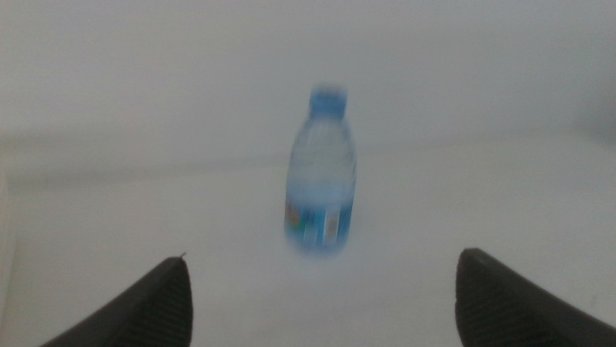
<question>Can you confirm the jaws are lined up with the bottle to within 2 inches? Answer yes or no.</question>
<answer>no</answer>
<question>Tell me the along-axis distance from the gripper's tips to the bottle.</question>
<answer>9.7 inches</answer>
